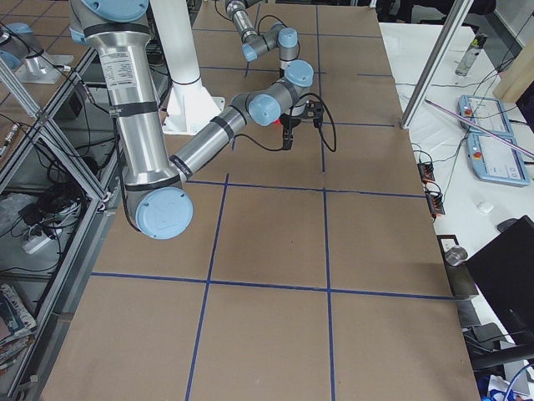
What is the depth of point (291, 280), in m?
1.029
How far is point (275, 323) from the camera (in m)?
0.951
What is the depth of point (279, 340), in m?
0.924
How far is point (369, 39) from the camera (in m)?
1.911
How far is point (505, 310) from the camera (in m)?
0.887
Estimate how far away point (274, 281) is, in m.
1.025
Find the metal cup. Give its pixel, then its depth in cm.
(455, 256), 108.6 cm
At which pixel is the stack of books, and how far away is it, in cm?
(17, 327), 153.1 cm
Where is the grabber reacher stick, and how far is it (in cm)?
(500, 139), 150.9 cm
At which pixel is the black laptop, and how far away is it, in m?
(503, 272), 0.859 m
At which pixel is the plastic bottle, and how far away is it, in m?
(465, 65), 1.812 m
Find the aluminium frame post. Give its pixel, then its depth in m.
(443, 50), 1.115 m
